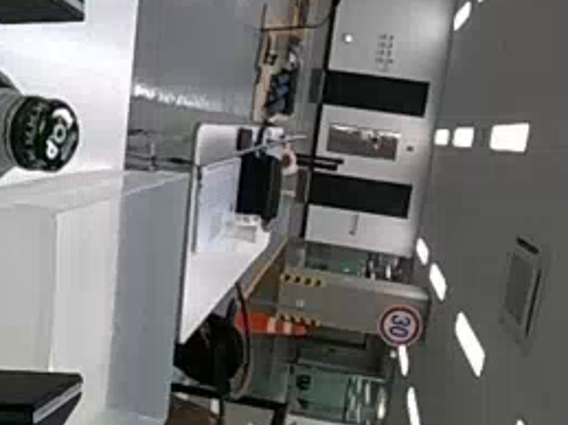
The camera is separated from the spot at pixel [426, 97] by 25.1 feet.
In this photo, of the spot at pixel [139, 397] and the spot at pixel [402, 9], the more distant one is the spot at pixel [402, 9].
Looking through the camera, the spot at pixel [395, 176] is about 25.7 feet away.
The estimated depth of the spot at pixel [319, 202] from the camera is 25.3 feet.
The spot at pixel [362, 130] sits 25.2 feet from the camera.
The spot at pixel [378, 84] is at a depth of 25.0 feet.
